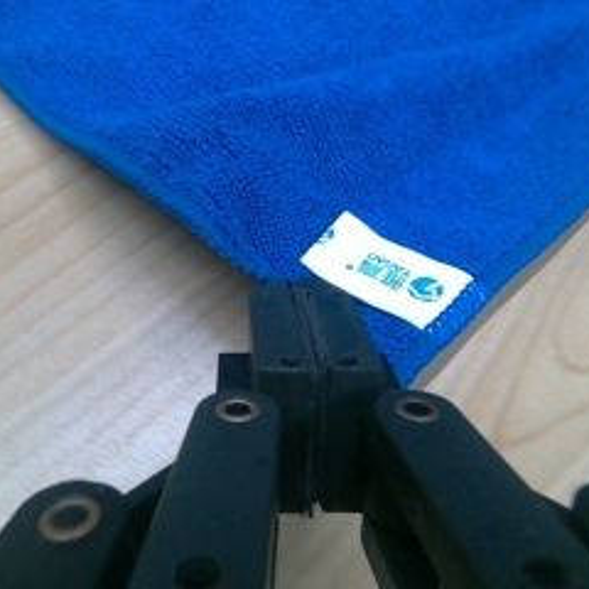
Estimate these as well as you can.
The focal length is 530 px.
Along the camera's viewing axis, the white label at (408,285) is 12 centimetres out.
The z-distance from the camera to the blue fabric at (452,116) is 16 centimetres.
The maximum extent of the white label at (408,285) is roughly 3 centimetres.
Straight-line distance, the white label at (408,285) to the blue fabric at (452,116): 7 centimetres.
